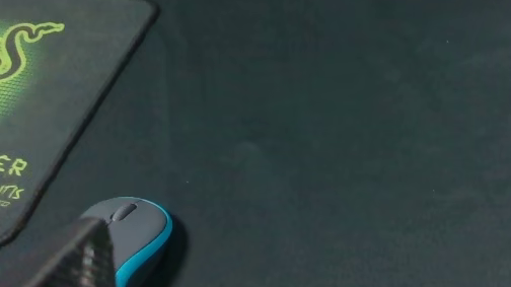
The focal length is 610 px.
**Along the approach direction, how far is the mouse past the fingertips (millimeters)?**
around 223 mm

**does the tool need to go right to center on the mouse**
no

